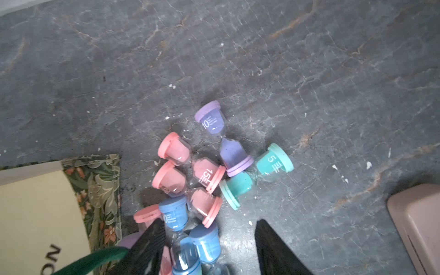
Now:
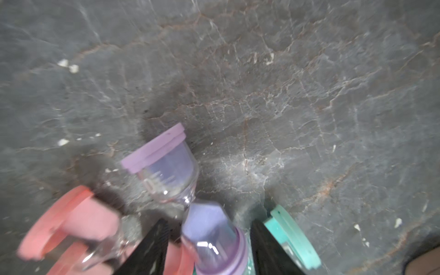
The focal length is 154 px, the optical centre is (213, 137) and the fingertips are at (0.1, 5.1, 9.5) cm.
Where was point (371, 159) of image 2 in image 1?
[334, 120]
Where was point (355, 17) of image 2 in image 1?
[304, 47]
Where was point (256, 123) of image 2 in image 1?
[256, 103]
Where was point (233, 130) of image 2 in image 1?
[244, 108]
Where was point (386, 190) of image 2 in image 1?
[351, 141]
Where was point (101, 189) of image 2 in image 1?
[181, 138]
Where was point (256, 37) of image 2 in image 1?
[252, 64]
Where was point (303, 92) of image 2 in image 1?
[280, 86]
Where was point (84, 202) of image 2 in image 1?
[176, 139]
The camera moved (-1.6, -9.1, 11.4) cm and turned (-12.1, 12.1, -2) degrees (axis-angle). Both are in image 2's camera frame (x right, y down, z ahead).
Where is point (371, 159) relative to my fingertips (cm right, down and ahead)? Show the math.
Match in image 1: (334, 120)
Lens distortion: small
Without the rotation = (334, 120) rotated by (12.1, -12.1, 2) degrees = (293, 94)
Shift in x = 293 - 371 = -78 px
Pixels from centre = 293 - 213 = 80 px
Depth = (focal length × move right - pixels from centre × move ahead) / shift = (154 × (-1.6) - 80 × 11.4) / (-78) = (-246.4 - 912) / (-78) = -1158.4 / (-78) = 14.9 cm
Right of the camera ≈ 15.4 cm
Down from the camera ≈ 2.0 cm
From the fingertips = (right, down, depth) - fingertips = (15.4, 2.0, 14.9) - (0.1, 5.1, 9.5) = (15.3, -3.1, 5.4) cm
Would closing now pinch that exact spot? no
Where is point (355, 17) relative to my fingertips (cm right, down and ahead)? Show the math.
Match in image 1: (304, 47)
Lens distortion: small
Without the rotation = (304, 47) rotated by (12.1, -12.1, 2) degrees = (278, 13)
Shift in x = 278 - 355 = -77 px
Pixels from centre = 278 - 213 = 65 px
Depth = (focal length × move right - pixels from centre × move ahead) / shift = (154 × (-1.6) - 65 × 11.4) / (-77) = (-246.4 - 741) / (-77) = -987.4 / (-77) = 12.8 cm
Right of the camera ≈ 11.9 cm
Down from the camera ≈ -9.3 cm
From the fingertips = (right, down, depth) - fingertips = (11.9, -9.3, 12.8) - (0.1, 5.1, 9.5) = (11.8, -14.4, 3.3) cm
Would closing now pinch that exact spot? no
